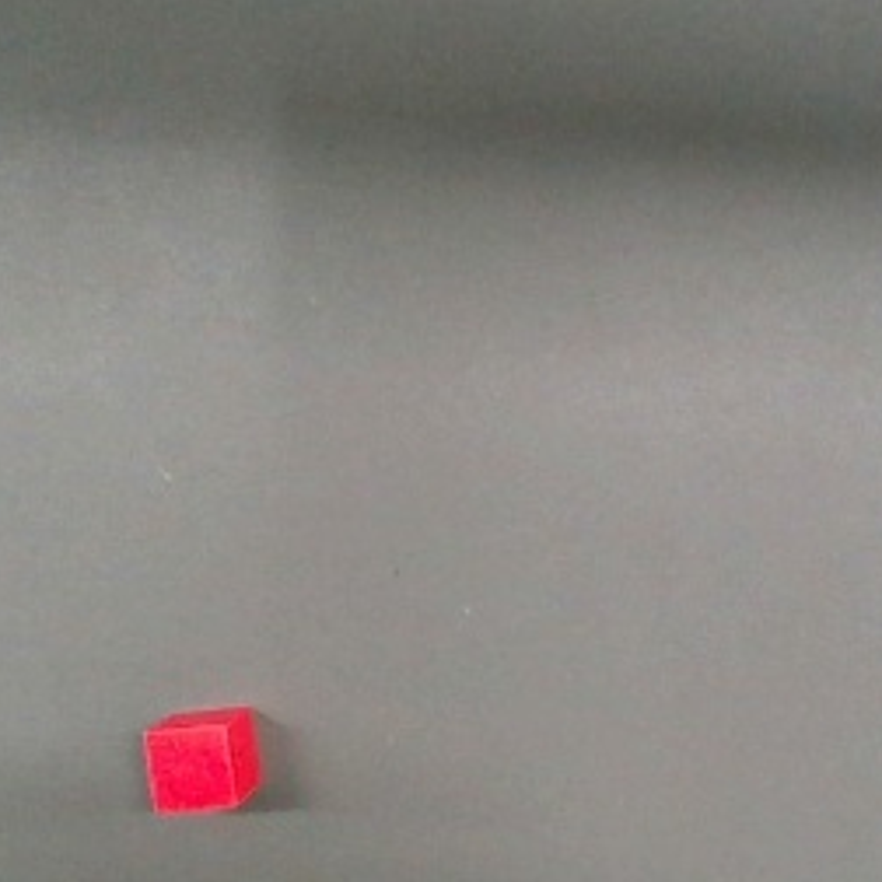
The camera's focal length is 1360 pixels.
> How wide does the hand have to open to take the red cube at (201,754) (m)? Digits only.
0.048
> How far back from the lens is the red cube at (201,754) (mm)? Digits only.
553
